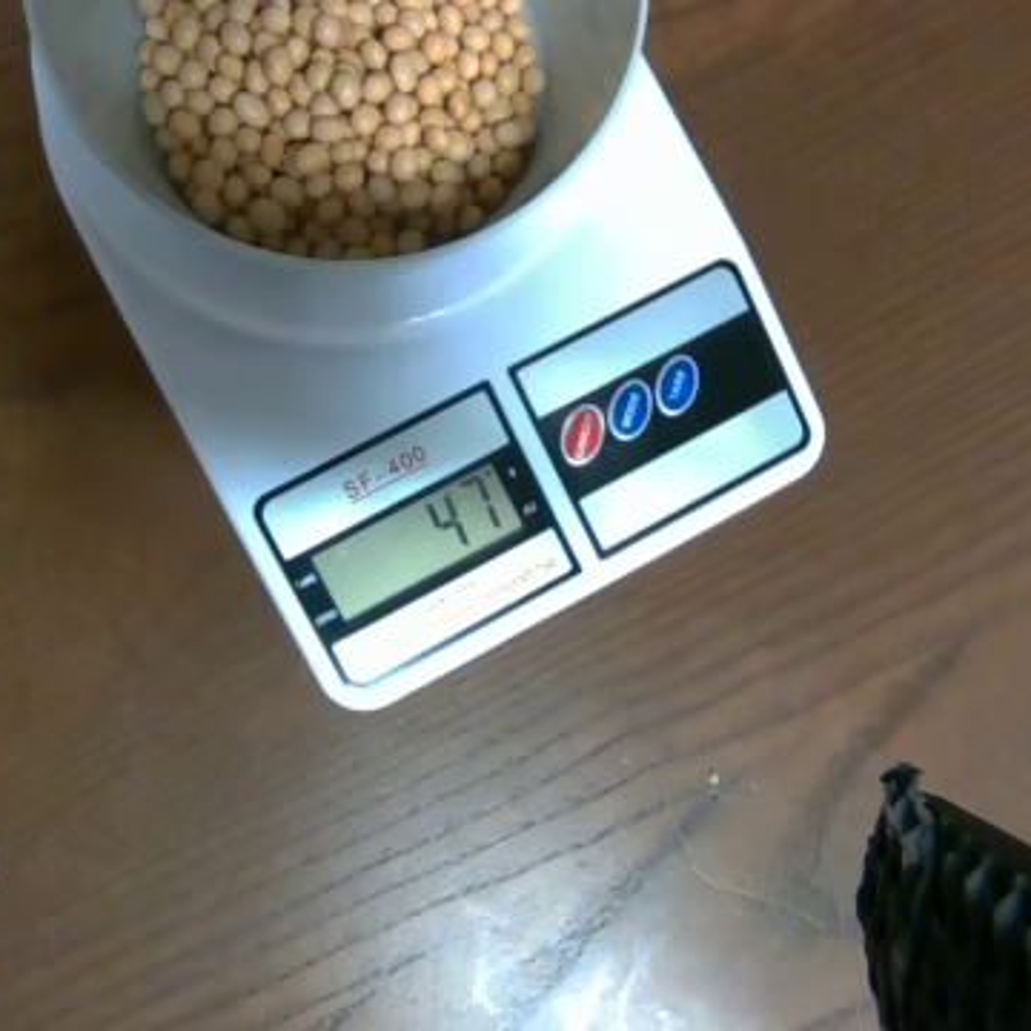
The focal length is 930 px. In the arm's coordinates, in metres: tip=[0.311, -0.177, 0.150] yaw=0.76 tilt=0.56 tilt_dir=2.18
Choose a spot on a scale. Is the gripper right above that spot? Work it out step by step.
Scale: pixel (462, 462)
Going straight down, the gripper lands at: (370, 701)
Gap right in the picture: about 0.022 m
Gap up in the picture: about 0.061 m
Picture right, in the arm's axes = (cos(yaw), sin(yaw)) = (cos(0.76), sin(0.76)) = (0.725, 0.689)
Picture up, in the arm's axes = (-sin(yaw), cos(yaw)) = (-0.689, 0.725)
Move = gap right * picture right + gap up * picture up = 0.022 * (0.725, 0.689) + 0.061 * (-0.689, 0.725) = (-0.026, 0.059) m
Target = tip + move = (0.311, -0.177) + (-0.026, 0.059) = (0.285, -0.118) m
Distance to move = sqrt((-0.026)^2 + 0.059^2) = 0.064 m
Lined up (within 0.02 m)? 0.064 >= 0.02, so no
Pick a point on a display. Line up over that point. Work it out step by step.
Display: pixel (456, 519)
Going straight down, the gripper lands at: (370, 701)
Gap right in the picture: about 0.021 m
Gap up in the picture: about 0.046 m
Picture right, in the arm's axes = (cos(yaw), sin(yaw)) = (cos(0.76), sin(0.76)) = (0.725, 0.689)
Picture up, in the arm's axes = (-sin(yaw), cos(yaw)) = (-0.689, 0.725)
Move = gap right * picture right + gap up * picture up = 0.021 * (0.725, 0.689) + 0.046 * (-0.689, 0.725) = (-0.016, 0.048) m
Target = tip + move = (0.311, -0.177) + (-0.016, 0.048) = (0.295, -0.129) m
Distance to move = sqrt((-0.016)^2 + 0.048^2) = 0.051 m
Already lined up (within 0.02 m)? 0.051 >= 0.02, so no
